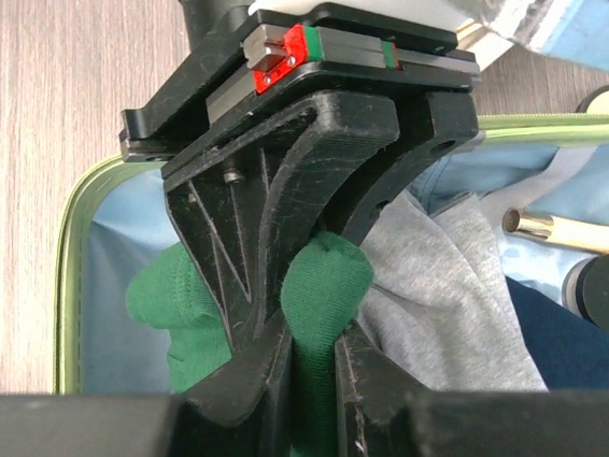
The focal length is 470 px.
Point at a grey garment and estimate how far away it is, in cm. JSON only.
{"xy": [436, 312], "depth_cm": 30.1}
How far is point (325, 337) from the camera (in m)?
0.12
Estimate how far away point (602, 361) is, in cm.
29.5
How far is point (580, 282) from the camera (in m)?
0.33
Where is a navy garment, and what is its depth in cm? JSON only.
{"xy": [576, 352], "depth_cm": 29.8}
